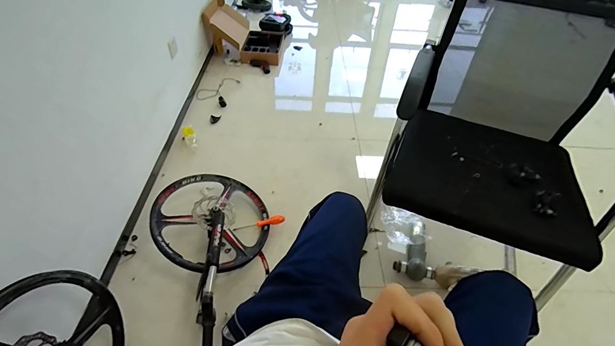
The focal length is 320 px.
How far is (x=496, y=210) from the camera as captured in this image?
2.442 feet

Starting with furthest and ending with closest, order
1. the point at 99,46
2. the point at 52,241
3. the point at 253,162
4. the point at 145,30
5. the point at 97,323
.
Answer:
1. the point at 253,162
2. the point at 145,30
3. the point at 99,46
4. the point at 97,323
5. the point at 52,241

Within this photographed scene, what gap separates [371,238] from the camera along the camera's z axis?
122.3 cm

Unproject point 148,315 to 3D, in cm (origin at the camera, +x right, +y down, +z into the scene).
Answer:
(-49.1, 44.0, 99.1)

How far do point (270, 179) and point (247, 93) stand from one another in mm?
752

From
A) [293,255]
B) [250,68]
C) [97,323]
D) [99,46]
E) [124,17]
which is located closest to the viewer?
[293,255]

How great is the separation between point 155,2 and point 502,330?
1518 mm

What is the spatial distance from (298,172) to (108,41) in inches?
33.18

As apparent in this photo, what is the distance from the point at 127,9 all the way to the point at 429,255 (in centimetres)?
138.2

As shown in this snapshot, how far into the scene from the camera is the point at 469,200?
0.78 meters

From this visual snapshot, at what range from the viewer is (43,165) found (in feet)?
2.01

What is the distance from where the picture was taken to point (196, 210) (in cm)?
114.1

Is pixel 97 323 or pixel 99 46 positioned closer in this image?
pixel 97 323

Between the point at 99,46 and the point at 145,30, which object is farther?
the point at 145,30

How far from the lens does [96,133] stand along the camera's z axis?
86.6 cm

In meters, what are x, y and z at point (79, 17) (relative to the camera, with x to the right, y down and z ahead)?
(-0.580, -0.397, 0.818)

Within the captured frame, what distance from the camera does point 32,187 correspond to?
0.62 meters

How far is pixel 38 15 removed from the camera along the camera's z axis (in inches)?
24.80

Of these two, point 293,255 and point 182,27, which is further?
point 182,27

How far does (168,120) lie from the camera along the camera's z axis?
1.51 meters

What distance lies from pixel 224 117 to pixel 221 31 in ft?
2.54

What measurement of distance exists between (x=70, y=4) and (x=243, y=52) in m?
1.48

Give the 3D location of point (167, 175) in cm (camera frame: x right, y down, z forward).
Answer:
(-62.8, 0.9, 143.9)
